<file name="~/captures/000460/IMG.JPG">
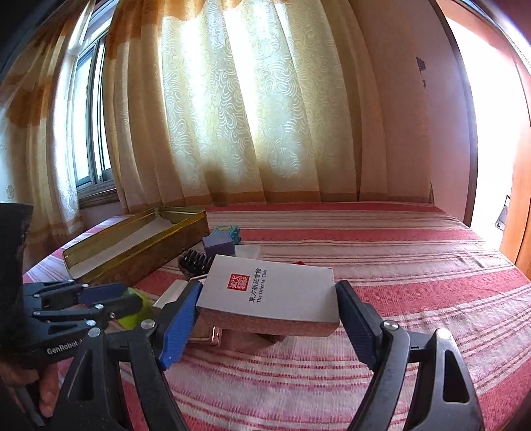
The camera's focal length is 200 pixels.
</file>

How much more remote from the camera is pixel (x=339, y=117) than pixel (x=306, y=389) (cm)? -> 32 centimeters more distance.
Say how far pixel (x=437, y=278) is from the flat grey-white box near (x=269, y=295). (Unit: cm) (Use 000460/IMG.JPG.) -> Best guess: 25 centimeters.
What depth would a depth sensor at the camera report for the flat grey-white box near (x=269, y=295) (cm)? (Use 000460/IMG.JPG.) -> 10 centimeters from the camera.
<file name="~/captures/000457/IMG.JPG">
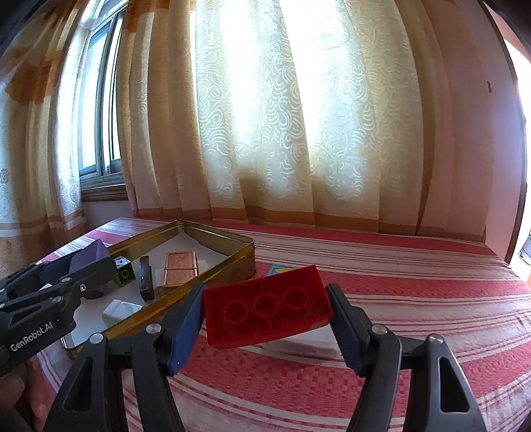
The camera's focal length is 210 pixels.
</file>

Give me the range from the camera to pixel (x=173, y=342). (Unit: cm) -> Around 6 centimeters.
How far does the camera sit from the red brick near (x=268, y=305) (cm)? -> Looks like 10 centimeters.
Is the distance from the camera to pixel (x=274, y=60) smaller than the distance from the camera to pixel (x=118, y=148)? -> Yes
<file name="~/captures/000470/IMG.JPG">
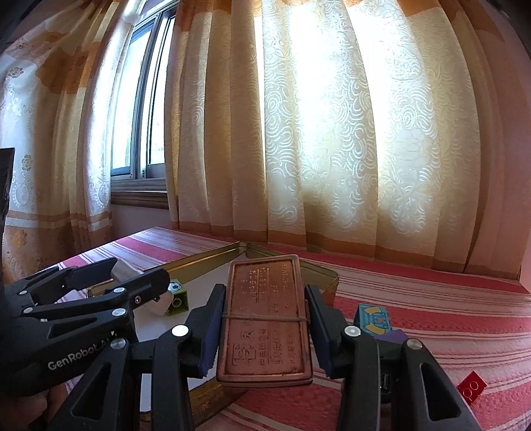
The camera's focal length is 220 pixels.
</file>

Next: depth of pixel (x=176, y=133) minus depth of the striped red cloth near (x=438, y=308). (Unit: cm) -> by 32 centimeters
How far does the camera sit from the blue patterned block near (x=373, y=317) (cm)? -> Around 21 centimeters.
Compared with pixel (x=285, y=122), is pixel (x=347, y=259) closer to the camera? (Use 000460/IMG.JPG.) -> Yes
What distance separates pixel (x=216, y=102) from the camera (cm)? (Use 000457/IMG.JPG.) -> 42 centimeters or so.
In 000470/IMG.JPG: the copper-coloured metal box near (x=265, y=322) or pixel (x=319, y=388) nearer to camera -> Closer: the copper-coloured metal box near (x=265, y=322)
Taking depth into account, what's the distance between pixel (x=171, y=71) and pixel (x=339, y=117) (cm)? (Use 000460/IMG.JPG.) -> Close to 50 centimeters.
